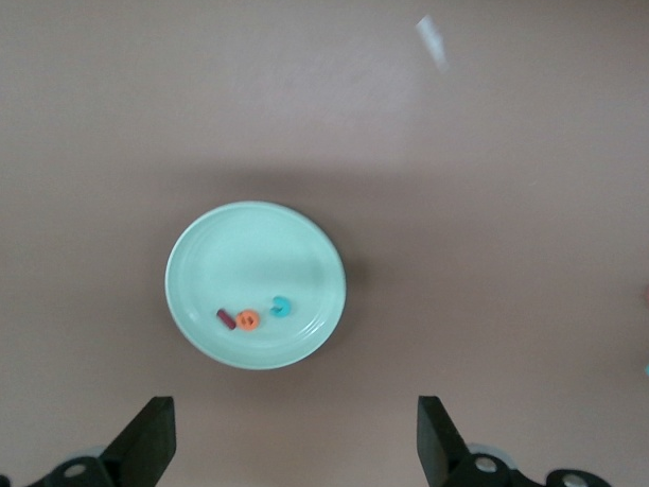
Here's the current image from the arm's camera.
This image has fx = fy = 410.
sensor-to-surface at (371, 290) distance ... 48.1 centimetres.
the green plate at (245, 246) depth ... 45.8 centimetres.
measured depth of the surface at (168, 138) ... 43.1 centimetres.
